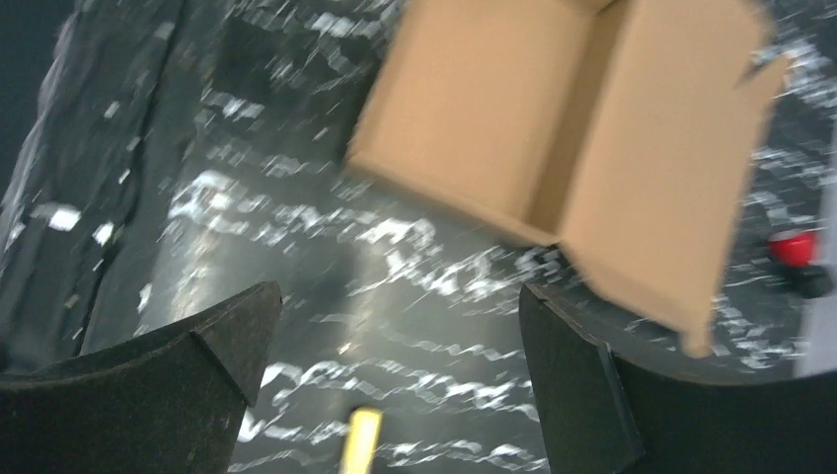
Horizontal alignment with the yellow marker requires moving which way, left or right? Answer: Left
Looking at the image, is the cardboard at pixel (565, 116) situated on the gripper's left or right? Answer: Right
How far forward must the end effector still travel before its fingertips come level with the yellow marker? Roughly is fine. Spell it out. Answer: Four centimetres
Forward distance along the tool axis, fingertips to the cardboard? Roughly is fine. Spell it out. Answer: Twenty-eight centimetres
